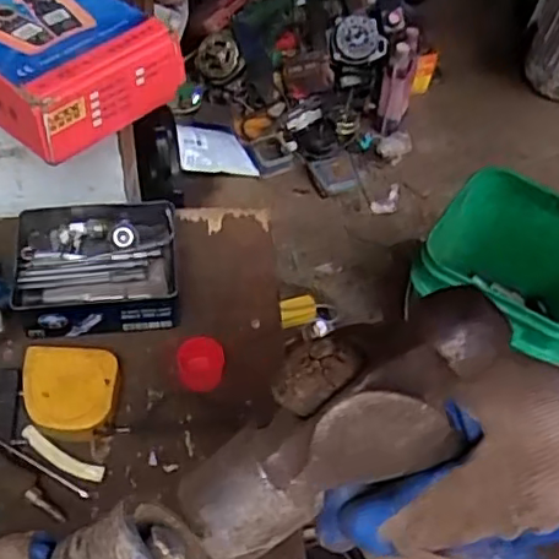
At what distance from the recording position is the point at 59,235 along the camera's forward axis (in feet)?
1.86

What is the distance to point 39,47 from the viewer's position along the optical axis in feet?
1.65

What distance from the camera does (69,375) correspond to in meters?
0.51

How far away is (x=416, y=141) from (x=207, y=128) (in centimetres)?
41.3

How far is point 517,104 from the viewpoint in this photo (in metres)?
1.44

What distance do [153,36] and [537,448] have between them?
40.4cm

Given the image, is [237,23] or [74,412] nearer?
[74,412]

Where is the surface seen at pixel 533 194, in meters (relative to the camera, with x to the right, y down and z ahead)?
(0.391, -0.132, 1.122)

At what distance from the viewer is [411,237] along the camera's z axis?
1.40 meters

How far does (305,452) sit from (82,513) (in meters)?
0.30

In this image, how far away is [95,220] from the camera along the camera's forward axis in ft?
1.88

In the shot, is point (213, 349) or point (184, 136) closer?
point (213, 349)

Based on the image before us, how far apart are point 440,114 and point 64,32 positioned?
1.04 meters

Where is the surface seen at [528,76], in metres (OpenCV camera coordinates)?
(0.478, -0.392, 1.397)

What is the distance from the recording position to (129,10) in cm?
53.1

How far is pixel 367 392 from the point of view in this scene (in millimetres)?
225

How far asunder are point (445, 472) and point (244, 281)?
1.224 feet

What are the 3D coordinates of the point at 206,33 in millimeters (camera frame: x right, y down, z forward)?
(-137, -452, 1290)

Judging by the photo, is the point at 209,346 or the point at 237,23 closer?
the point at 209,346

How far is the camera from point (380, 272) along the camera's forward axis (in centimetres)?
137.6

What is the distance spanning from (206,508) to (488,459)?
9.9cm
